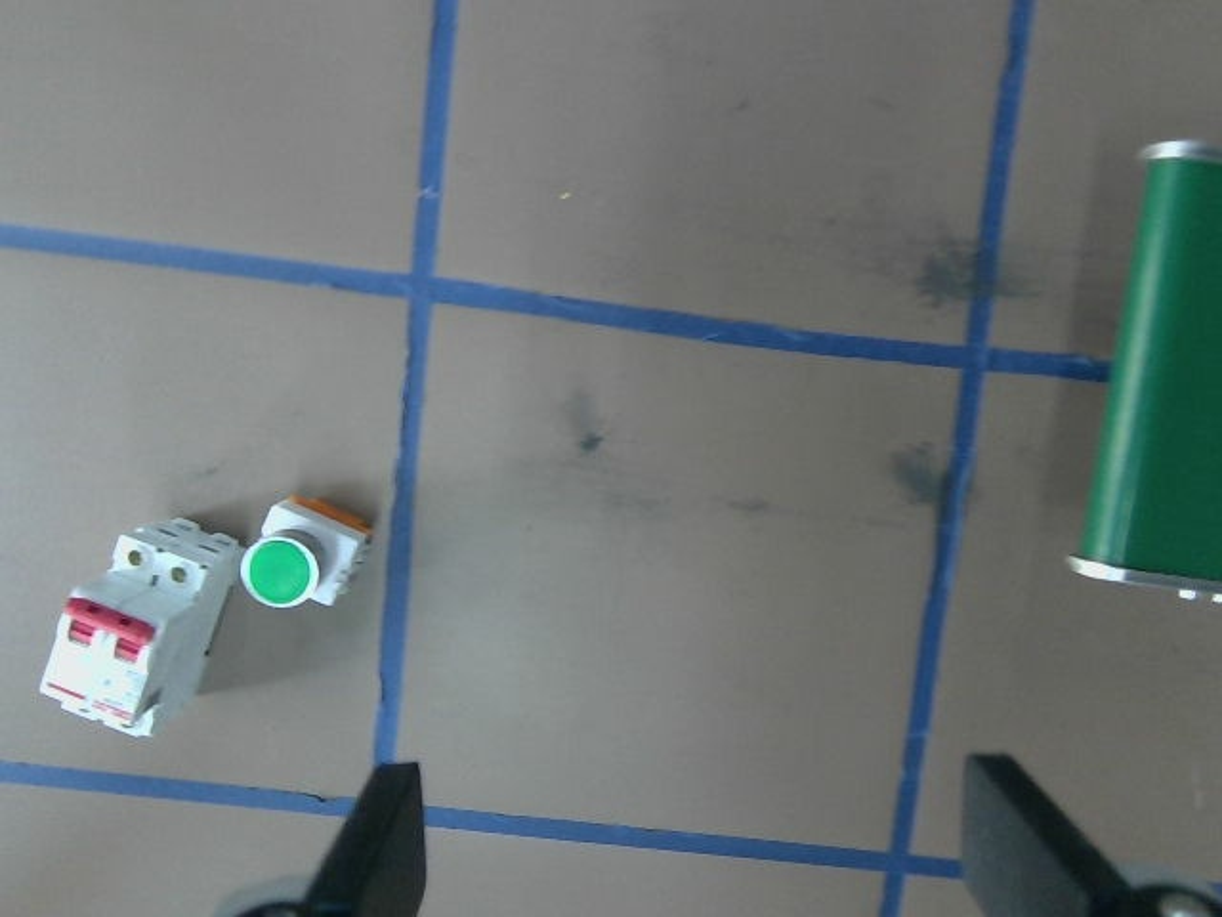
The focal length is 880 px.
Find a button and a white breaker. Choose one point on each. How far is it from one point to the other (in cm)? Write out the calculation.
Button: at (283, 570), depth ~ 36.5 cm
White breaker: at (125, 633), depth ~ 34.4 cm
Offset across the image ~ 5.9 cm
Depth offset = 36.5 - 34.4 = 2.1 cm
Distance = sqrt(offset across the image**2 + depth offset**2) = sqrt(5.9**2 + 2.1**2) = 6.3 cm
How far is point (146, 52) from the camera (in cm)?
36.9
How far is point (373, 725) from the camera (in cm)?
40.5
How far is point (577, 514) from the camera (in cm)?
39.6
